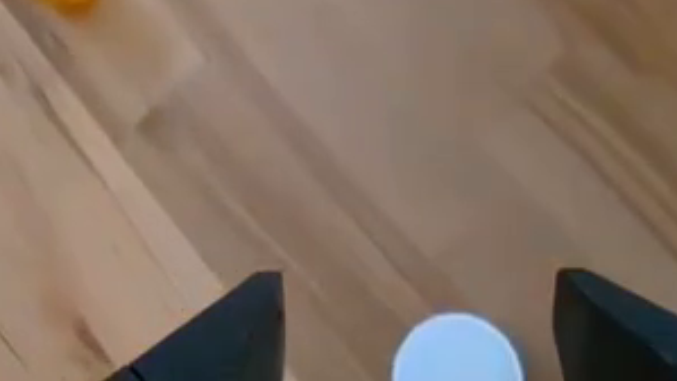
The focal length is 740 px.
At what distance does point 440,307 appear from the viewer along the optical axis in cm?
21.5

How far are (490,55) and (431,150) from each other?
3.5 centimetres

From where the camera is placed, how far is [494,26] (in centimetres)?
22.6

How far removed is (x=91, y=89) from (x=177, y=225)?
63 mm

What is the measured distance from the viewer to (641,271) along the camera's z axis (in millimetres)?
201

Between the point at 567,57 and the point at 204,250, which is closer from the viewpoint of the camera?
the point at 567,57

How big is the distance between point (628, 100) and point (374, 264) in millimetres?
89

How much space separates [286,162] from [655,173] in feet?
0.36

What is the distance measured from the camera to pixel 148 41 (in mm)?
261

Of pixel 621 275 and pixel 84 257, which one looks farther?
pixel 84 257

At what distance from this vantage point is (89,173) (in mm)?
257

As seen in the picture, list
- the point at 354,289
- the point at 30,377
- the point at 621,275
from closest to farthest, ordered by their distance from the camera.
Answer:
the point at 621,275
the point at 354,289
the point at 30,377

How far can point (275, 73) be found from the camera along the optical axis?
0.24 meters

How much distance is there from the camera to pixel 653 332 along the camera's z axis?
82 millimetres

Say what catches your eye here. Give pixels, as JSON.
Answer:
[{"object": "white cap", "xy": [456, 379]}]

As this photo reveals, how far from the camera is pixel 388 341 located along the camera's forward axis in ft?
0.71

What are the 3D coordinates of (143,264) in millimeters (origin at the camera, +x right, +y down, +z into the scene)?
(-64, 24, 245)

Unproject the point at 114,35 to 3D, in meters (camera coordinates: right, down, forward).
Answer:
(-0.081, -0.056, 0.265)
